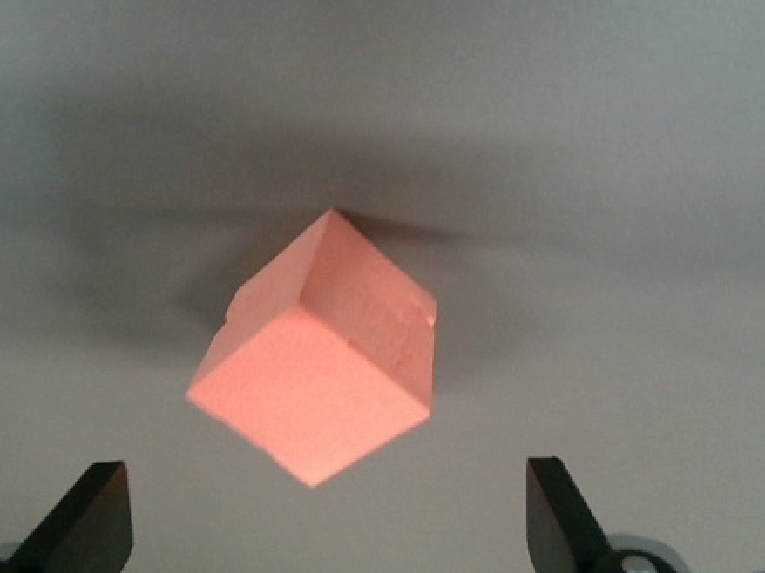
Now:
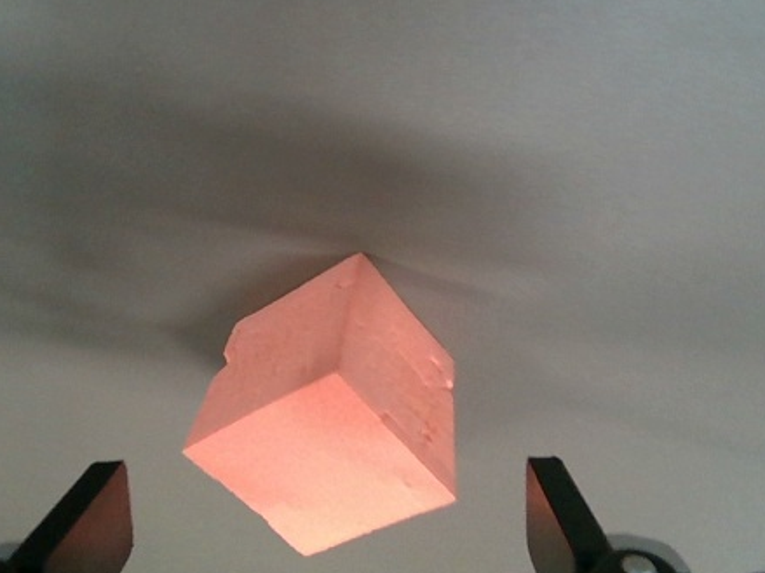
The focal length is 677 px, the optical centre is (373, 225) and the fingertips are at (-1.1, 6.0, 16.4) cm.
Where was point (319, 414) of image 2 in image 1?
[294, 346]
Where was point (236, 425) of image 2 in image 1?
[227, 365]
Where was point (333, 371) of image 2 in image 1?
[299, 304]
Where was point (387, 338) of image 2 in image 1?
[359, 280]
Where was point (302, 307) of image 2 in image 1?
[283, 261]
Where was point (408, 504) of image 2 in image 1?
[389, 423]
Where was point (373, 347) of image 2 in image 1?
[342, 286]
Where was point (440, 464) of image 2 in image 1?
[413, 383]
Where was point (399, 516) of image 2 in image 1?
[384, 437]
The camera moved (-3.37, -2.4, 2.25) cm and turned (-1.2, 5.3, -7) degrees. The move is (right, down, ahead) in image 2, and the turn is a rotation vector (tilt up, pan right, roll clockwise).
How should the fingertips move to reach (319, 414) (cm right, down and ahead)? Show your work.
Match in image 1: (294, 346)
Lens distortion: small
Without the rotation = (294, 346) rotated by (1.2, -5.3, 7) degrees = (217, 319)
Shift in x = 217 - 319 = -102 px
Pixels from centre = 217 - 373 = -156 px
Depth = (focal length * move right - pixels from centre * move ahead) / shift = (677 * (-3.37) - (-156) * 2.25) / (-102) = (-2281.49 - (-351)) / (-102) = -1930.49 / (-102) = 18.9 cm
Right of the camera = (x - centre x) * depth / focal length = (319 - 373) * 18.9 / 677 = -1.5 cm
Down from the camera = (y - centre y) * depth / focal length = (414 - 225) * 18.9 / 677 = 5.3 cm
From the fingertips = (right, down, depth) - fingertips = (-1.5, 5.3, 18.9) - (-1.1, 6.0, 16.4) = (-0.4, -0.7, 2.5) cm
Is that point where the fingertips would close? no
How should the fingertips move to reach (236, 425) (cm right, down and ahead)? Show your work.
Match in image 1: (227, 365)
Lens distortion: small
Without the rotation = (227, 365) rotated by (1.2, -5.3, 7) degrees = (145, 331)
Shift in y = 331 - 425 = -94 px
Pixels from centre = 331 - 225 = 106 px
Depth = (focal length * move down - pixels from centre * move ahead) / shift = (677 * (-2.4) - 106 * 2.25) / (-94) = (-1624.8 - 238.5) / (-94) = -1863.3 / (-94) = 19.8 cm
Right of the camera = (x - centre x) * depth / focal length = (236 - 373) * 19.8 / 677 = -4.0 cm
Down from the camera = (y - centre y) * depth / focal length = (425 - 225) * 19.8 / 677 = 5.8 cm
From the fingertips = (right, down, depth) - fingertips = (-4.0, 5.8, 19.8) - (-1.1, 6.0, 16.4) = (-2.9, -0.2, 3.4) cm
Is that point where the fingertips would close? no
